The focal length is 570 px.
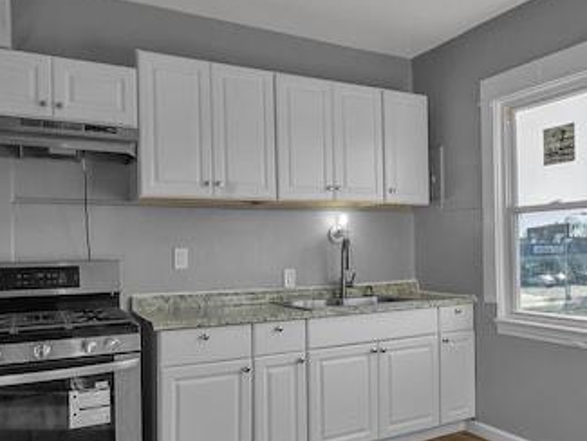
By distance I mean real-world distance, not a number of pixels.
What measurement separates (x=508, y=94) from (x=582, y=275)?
1156 mm

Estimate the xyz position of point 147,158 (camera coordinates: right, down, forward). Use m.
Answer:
(-0.73, -0.31, 3.00)

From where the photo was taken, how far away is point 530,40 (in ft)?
10.8

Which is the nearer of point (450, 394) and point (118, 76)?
point (118, 76)

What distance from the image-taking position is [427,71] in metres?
4.12

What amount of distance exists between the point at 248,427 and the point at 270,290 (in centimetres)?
97

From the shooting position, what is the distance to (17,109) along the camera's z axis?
2.72 meters

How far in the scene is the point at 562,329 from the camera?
3.00m

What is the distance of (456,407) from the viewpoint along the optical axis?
350 cm

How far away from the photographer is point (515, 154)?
3456 millimetres

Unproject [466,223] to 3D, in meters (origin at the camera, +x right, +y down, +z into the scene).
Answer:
(1.15, 0.02, 3.70)

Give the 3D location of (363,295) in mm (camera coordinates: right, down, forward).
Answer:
(493, 522, 3906)

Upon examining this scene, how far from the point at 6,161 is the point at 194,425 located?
163cm

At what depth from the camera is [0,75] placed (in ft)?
8.89

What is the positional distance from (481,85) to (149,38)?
2010mm

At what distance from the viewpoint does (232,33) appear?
3658mm

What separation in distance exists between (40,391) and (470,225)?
2618 millimetres

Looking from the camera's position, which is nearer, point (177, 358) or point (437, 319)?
point (177, 358)

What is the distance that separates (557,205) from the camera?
3.13 m

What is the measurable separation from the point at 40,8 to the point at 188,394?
215cm
